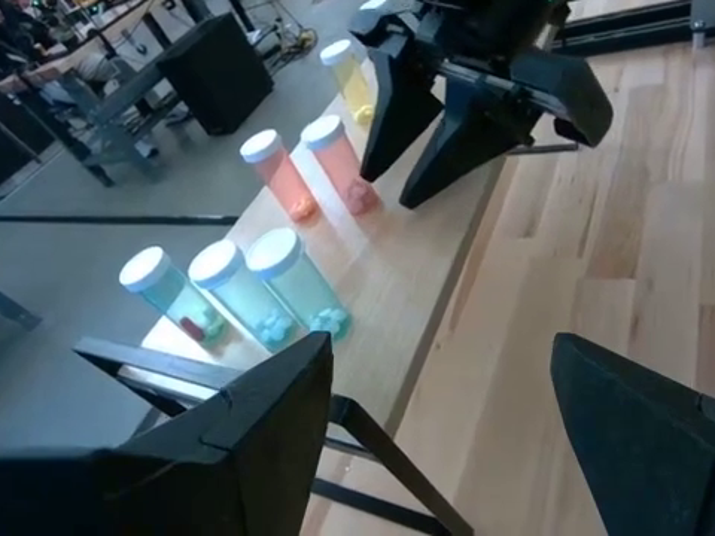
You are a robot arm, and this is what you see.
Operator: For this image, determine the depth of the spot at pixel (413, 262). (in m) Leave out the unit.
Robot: 0.266
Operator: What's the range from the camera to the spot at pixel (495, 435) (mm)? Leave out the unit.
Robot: 326
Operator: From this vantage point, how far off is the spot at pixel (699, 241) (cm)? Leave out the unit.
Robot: 35.4
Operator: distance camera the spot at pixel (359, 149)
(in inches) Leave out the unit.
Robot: 15.0
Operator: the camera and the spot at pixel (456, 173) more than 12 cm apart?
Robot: yes
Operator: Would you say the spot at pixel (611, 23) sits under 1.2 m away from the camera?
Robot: yes
